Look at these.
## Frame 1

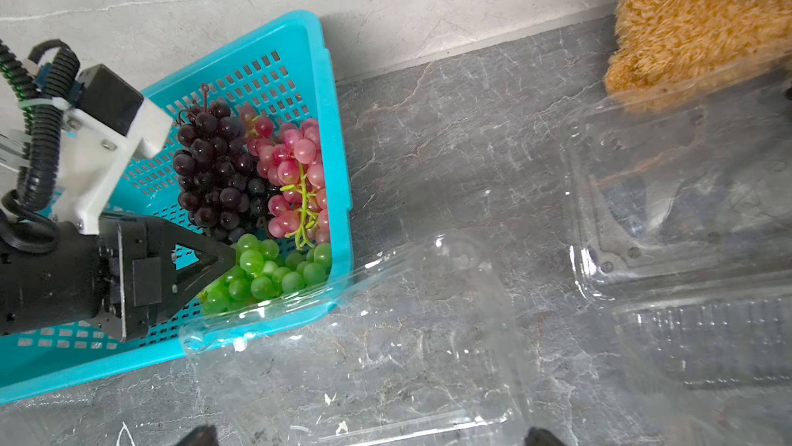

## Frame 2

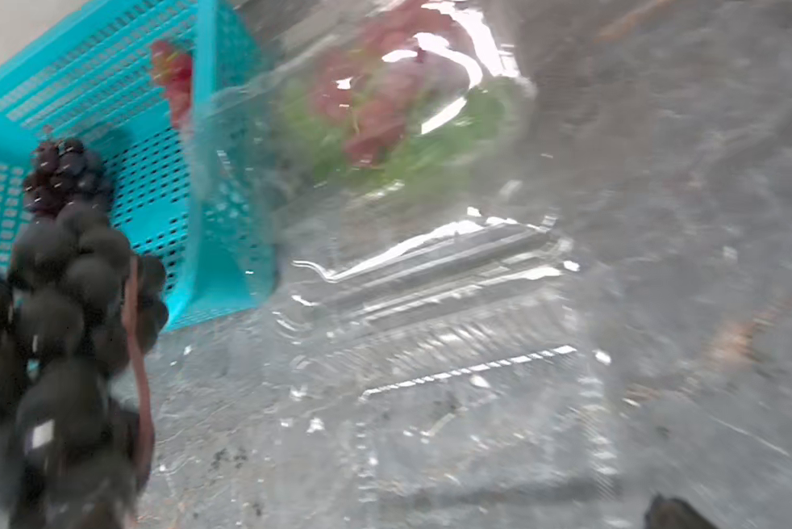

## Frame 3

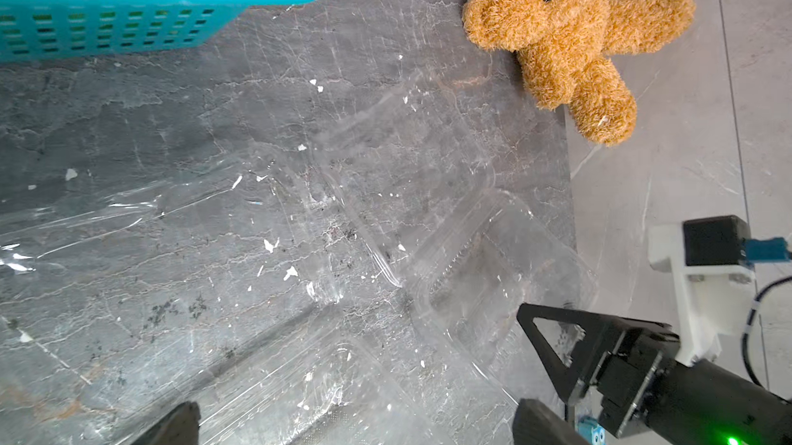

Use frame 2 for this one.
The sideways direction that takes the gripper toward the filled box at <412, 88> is right.
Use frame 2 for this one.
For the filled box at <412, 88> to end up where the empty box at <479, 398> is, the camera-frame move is 3.7 cm to the right, 15.6 cm down and 0.3 cm forward.
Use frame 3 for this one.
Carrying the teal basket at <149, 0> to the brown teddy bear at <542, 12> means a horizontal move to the right in the frame.
